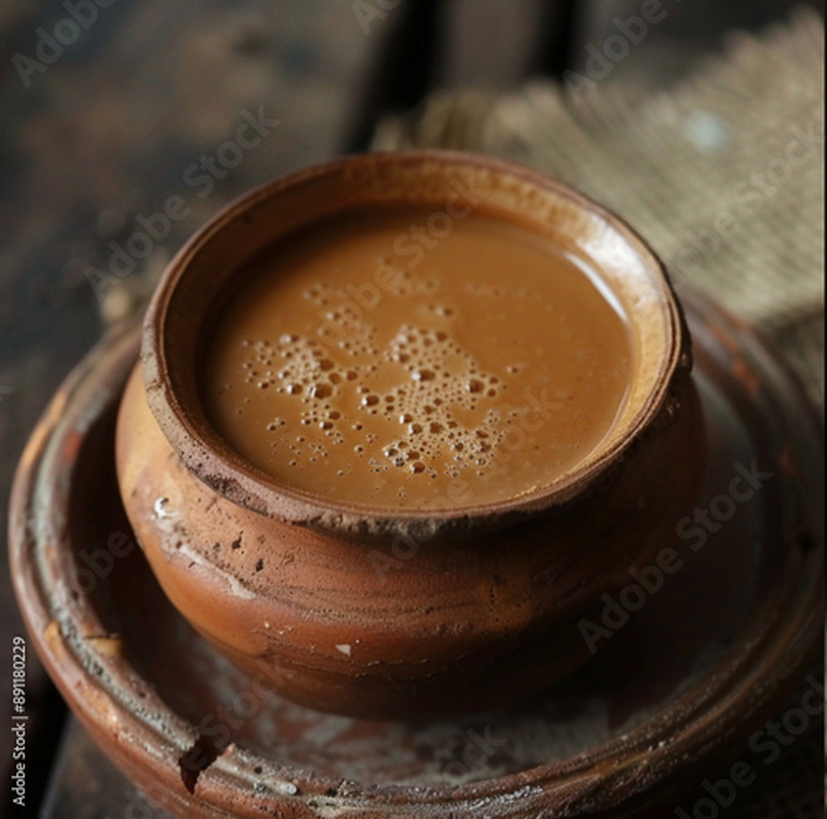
More than 16 cm wide: is that true of the clay pot at (401, 565)? (yes/no) no
What is the maximum extent of the pot rim at (374, 518)? Reply in plain English. Best guess, 8.3 cm.
In this picture, how far from the camera is the pot rim at (374, 518)? Reply in plain English. Depth: 24.5 cm.
